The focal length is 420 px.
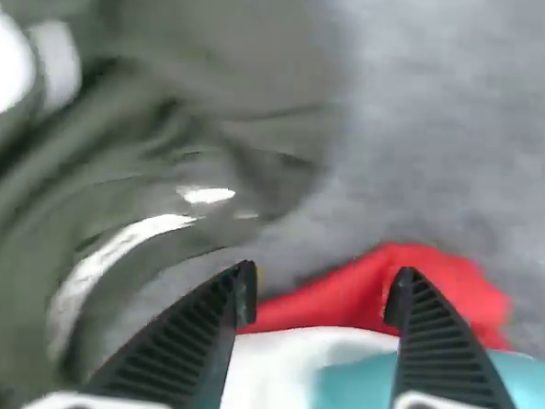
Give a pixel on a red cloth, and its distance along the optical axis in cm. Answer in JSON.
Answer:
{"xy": [446, 282], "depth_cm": 17.9}

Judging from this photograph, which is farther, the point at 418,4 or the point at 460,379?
the point at 418,4

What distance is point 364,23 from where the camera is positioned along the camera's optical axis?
155 mm

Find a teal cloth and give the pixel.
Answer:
(353, 395)

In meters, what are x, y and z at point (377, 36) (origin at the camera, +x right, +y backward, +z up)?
(0.039, -0.157, 0.063)

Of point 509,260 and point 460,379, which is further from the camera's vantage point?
point 509,260

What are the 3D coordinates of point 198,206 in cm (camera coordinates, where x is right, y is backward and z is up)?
(-3.2, -17.7, -0.1)

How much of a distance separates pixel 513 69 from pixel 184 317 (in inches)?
6.11

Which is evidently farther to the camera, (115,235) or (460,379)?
(115,235)

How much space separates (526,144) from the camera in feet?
0.582

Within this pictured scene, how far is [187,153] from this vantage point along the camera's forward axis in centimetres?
16.9

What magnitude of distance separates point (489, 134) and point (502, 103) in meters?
0.013

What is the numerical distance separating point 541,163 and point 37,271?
222 millimetres

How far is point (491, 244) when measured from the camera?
19.4 centimetres

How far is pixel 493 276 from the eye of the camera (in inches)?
7.89

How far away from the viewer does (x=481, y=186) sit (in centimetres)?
18.3

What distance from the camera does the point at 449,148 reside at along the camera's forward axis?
17.6 centimetres

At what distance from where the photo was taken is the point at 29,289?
18.2cm

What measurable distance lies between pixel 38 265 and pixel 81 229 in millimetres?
25
